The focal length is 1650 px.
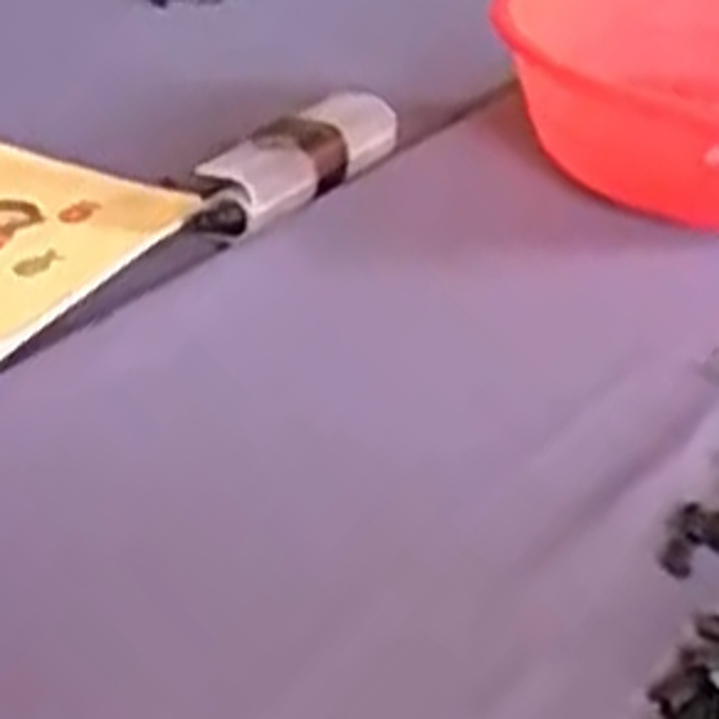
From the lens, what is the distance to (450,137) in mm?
936

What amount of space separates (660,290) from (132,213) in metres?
0.277

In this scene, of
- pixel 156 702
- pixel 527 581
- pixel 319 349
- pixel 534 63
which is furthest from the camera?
pixel 534 63

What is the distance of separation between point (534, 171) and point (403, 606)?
36.6 centimetres

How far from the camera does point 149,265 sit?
0.805 m

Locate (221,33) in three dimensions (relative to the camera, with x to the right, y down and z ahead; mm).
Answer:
(-99, -233, 1166)

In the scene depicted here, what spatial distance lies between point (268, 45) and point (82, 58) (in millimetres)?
138

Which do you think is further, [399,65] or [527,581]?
[399,65]

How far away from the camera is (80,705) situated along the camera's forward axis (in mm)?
536

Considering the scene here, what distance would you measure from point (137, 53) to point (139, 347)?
458 millimetres

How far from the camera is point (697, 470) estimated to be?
2.227 feet

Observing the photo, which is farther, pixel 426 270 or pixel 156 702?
pixel 426 270

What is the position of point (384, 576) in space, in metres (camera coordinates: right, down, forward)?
(0.009, 0.079, 0.610)

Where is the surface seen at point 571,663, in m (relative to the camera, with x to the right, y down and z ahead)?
(0.072, 0.103, 0.577)

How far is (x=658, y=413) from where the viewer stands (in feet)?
2.326

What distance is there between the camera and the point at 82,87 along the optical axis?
1.081m

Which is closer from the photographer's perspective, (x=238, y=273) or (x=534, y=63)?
(x=238, y=273)

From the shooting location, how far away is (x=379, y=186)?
876mm

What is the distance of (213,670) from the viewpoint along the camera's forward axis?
55.8 cm

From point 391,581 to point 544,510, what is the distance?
0.076 metres

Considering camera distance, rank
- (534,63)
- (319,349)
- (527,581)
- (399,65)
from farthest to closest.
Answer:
(399,65)
(534,63)
(319,349)
(527,581)

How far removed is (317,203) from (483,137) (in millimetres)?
136

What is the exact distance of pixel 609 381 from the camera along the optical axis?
2.392ft
